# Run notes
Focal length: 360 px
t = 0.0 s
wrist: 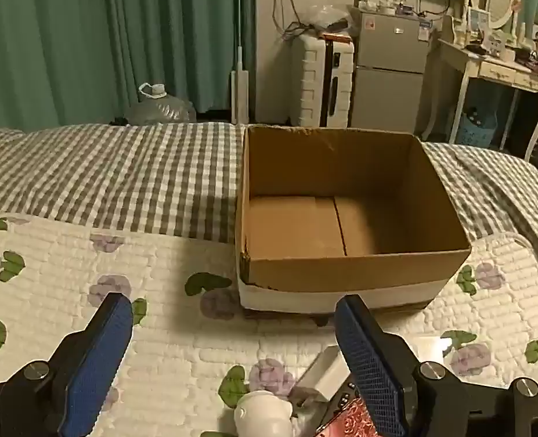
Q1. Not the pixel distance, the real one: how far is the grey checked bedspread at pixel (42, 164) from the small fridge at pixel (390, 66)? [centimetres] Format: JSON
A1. {"answer_cm": 169.2}

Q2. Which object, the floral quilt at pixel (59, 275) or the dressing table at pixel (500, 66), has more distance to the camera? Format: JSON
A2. {"answer": "dressing table"}

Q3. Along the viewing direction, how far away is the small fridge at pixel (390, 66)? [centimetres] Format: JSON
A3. {"answer_cm": 164.9}

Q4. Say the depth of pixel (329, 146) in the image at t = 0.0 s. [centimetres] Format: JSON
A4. {"answer_cm": 40.5}

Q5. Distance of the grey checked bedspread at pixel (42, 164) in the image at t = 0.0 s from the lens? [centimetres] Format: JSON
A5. {"answer_cm": 46.0}

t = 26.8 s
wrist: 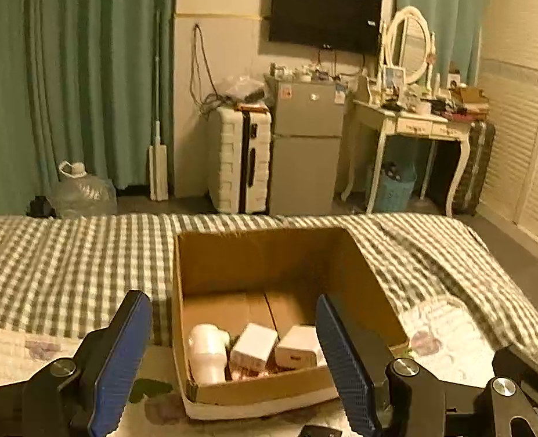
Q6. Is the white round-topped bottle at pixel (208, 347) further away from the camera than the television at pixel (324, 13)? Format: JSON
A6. {"answer": false}

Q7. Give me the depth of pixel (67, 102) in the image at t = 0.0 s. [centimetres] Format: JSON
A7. {"answer_cm": 144.2}

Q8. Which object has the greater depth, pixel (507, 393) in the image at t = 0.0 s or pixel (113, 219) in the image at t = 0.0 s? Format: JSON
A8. {"answer": "pixel (113, 219) in the image at t = 0.0 s"}

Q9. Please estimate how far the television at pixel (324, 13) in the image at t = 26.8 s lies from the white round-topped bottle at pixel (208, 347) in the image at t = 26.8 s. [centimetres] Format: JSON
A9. {"answer_cm": 206.1}

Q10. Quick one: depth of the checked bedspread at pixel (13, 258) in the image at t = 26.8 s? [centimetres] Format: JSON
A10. {"answer_cm": 42.0}

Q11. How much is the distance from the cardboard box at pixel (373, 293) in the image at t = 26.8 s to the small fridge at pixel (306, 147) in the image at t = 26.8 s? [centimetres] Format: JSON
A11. {"answer_cm": 158.6}

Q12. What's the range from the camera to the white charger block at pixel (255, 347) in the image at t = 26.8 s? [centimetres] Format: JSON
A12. {"answer_cm": 36.2}

